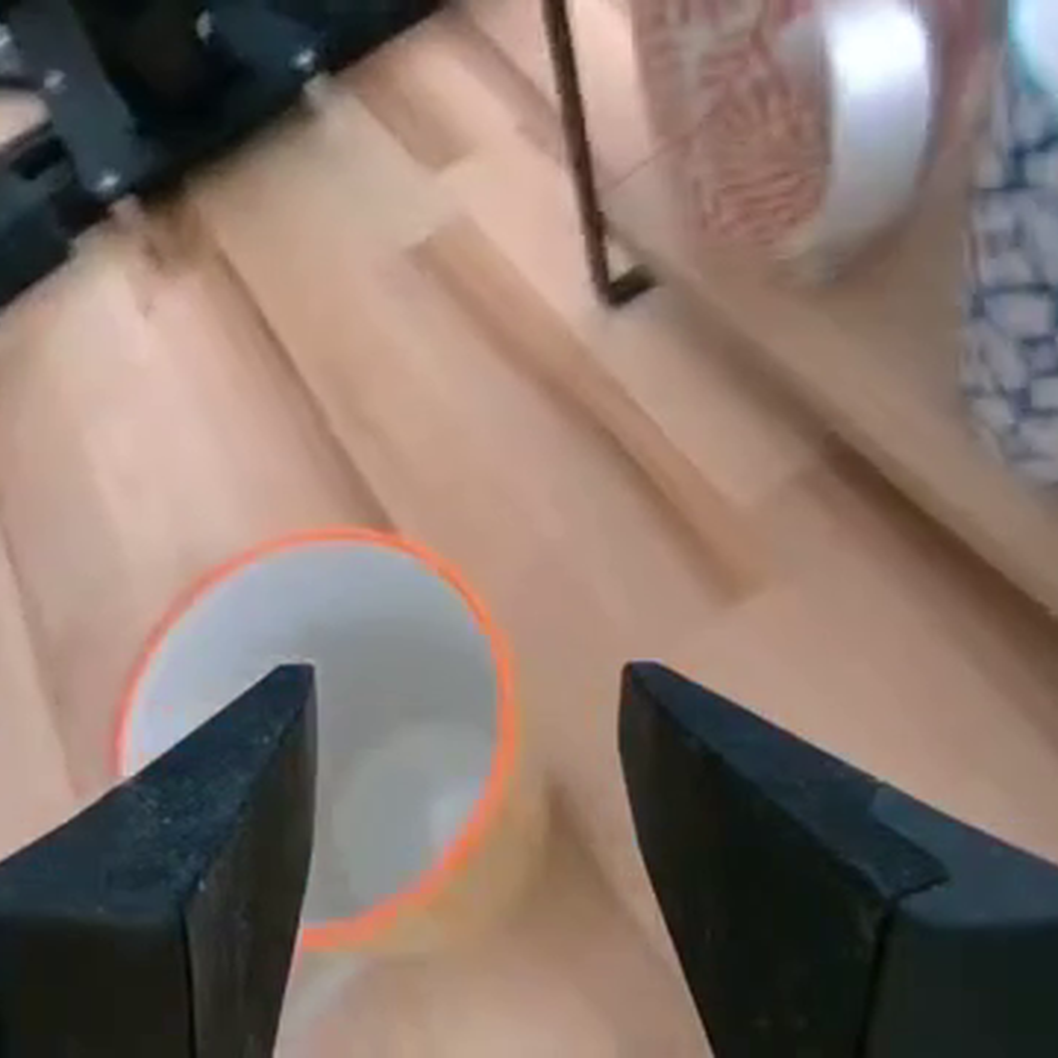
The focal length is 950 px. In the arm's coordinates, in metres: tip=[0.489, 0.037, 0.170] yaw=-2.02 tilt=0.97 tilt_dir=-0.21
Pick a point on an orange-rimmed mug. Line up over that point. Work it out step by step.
Orange-rimmed mug: pixel (342, 601)
Spot straight below the gripper: (651, 934)
Error right in the image ≈ -0.053 m
Error up in the image ≈ 0.064 m
Image right, in the arm's axes = (cos(yaw), sin(yaw)) = (cos(-2.02), sin(-2.02)) = (-0.434, -0.901)
Image up, in the arm's axes = (-sin(yaw), cos(yaw)) = (0.901, -0.434)
Move = error right * image right + error up * image up = -0.053 * (-0.434, -0.901) + 0.064 * (0.901, -0.434) = (0.081, 0.020) m
New position = tip + move = (0.489, 0.037) + (0.081, 0.020) = (0.570, 0.057) m
Distance to move = sqrt(0.081^2 + 0.020^2) = 0.083 m
Lined up already (within 0.02 m)? 0.083 >= 0.02, so no
